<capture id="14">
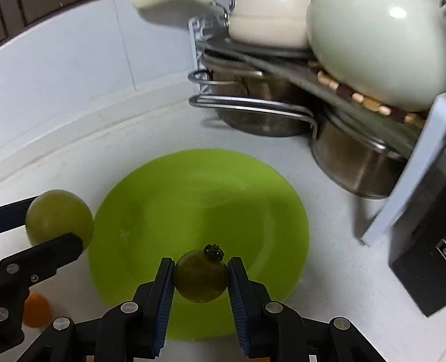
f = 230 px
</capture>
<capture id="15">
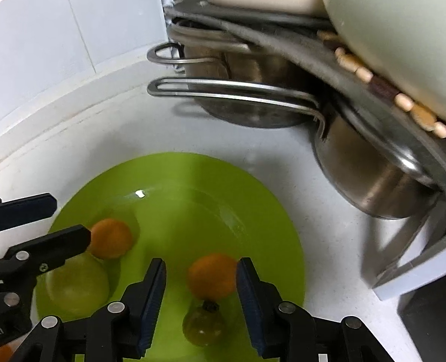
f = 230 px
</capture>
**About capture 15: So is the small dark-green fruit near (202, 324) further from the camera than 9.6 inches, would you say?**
No.

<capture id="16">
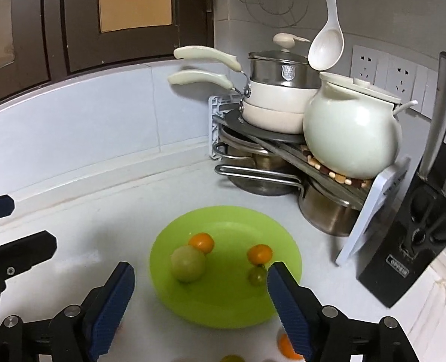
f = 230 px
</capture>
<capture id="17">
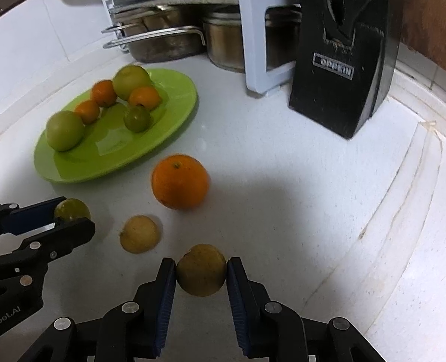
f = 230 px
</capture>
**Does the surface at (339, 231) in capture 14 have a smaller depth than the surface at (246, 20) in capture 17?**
No.

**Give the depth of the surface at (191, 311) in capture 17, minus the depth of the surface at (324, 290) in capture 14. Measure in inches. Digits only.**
-2.0

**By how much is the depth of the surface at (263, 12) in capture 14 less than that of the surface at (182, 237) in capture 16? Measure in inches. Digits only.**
4.9

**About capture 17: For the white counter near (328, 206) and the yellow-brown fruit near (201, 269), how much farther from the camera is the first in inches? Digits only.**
2.4

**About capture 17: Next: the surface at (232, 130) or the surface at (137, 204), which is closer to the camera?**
surface at (137, 204)

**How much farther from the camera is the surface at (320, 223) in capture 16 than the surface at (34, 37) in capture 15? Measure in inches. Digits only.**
7.5

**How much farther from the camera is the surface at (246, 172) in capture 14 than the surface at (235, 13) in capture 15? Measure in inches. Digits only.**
4.1

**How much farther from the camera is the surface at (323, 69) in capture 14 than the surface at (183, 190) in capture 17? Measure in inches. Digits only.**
1.9

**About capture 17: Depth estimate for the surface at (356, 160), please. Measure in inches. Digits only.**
7.7

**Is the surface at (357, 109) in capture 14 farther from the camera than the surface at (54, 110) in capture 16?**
No.

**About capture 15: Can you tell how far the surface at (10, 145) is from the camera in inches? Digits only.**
10.3

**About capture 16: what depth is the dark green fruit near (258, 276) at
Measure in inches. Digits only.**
11.1

